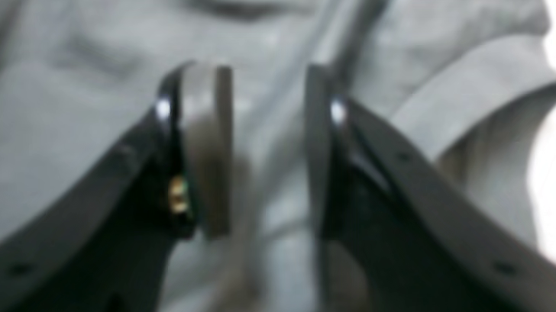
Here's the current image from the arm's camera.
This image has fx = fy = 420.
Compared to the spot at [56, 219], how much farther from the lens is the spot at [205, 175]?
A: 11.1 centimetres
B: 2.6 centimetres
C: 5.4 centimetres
B: 2.6 centimetres
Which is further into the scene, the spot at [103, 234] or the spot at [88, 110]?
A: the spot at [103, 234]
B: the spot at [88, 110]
B: the spot at [88, 110]
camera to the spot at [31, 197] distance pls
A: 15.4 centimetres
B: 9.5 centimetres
A: 15.4 centimetres
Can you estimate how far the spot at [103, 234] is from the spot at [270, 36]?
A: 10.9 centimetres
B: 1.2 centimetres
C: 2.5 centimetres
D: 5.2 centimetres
A: 10.9 centimetres
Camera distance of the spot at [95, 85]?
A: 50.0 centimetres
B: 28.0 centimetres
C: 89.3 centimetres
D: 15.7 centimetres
D: 15.7 centimetres
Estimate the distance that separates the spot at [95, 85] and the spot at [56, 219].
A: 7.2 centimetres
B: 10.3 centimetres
B: 10.3 centimetres
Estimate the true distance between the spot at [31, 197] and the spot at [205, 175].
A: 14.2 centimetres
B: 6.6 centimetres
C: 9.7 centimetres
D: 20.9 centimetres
C: 9.7 centimetres
